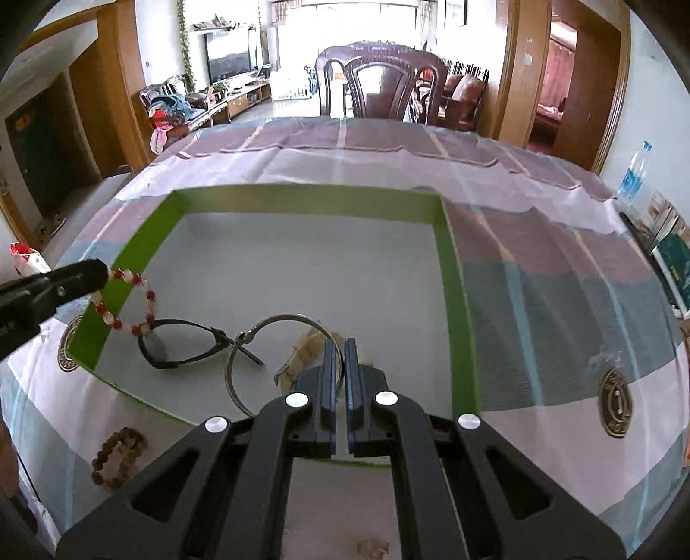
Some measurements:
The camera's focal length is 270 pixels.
**Question:** So how far away from us is the green box at pixel (457, 276) in this picture, in mm?
**Answer:** Around 159 mm.

**Question:** please estimate depth for the table stand dark wooden chairs at pixel (380, 86)
I need it in mm.
**Answer:** Around 727 mm.

**Question:** So how much further back is point (192, 170) than point (132, 292), then, in mm?
**Answer:** Around 232 mm.

**Question:** Measure point (132, 292) to the table stand dark wooden chairs at pixel (380, 86), straight line. I need it in mm.
**Answer:** Around 920 mm.

**Question:** Farther one, point (488, 113) or point (173, 151)?
**Answer:** Point (488, 113).

**Question:** Is point (149, 321) nearer the camera than point (242, 289) is?
**Answer:** Yep.

**Question:** depth of point (347, 151)
I need it in mm.
**Answer:** Around 437 mm.

